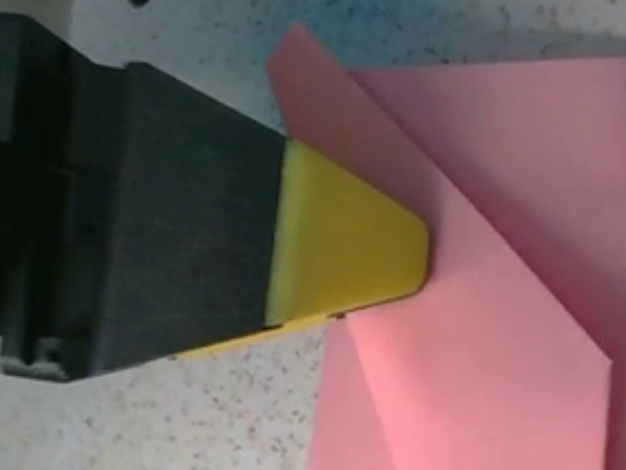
> How far back from the lens is the spot at pixel 502,226?
Approximately 8.1 inches.
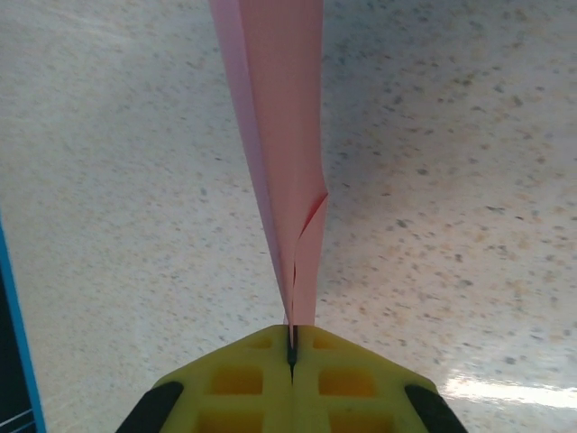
> How far back from the lens is the spot at pixel 162,321?
Approximately 11.4 inches.
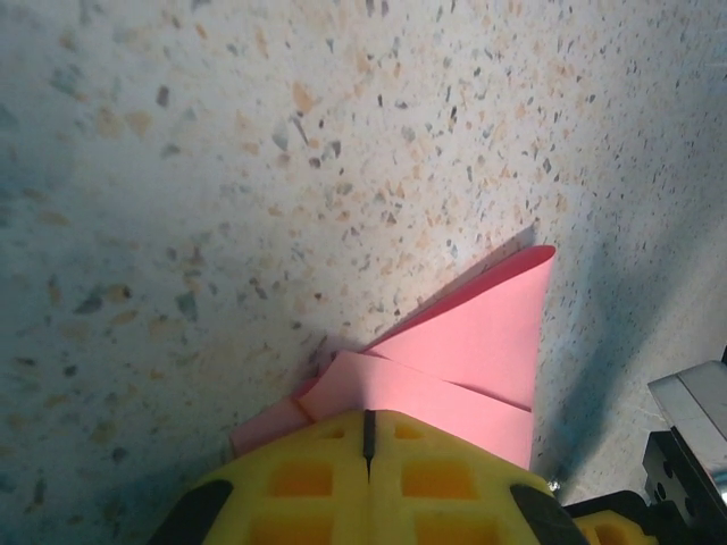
> How far back from the lens is the spot at pixel 637,223?
Approximately 7.3 inches.
